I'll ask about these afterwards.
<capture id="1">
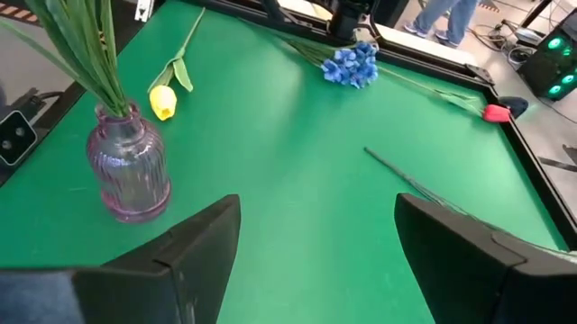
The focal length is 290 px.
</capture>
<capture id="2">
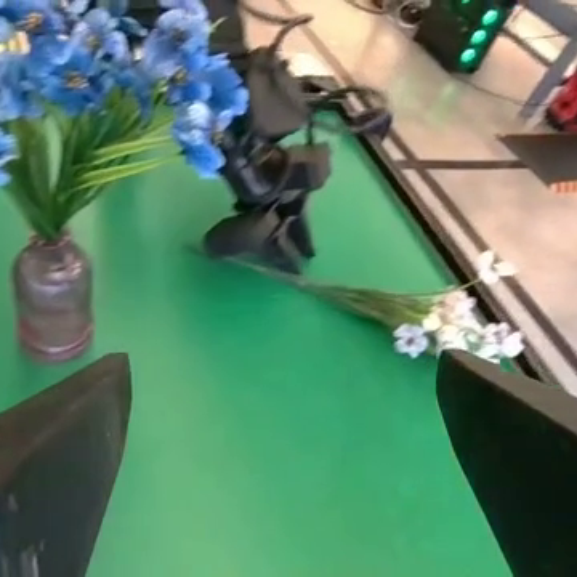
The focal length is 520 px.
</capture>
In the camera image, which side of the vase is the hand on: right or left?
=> Right
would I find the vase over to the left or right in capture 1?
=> Left
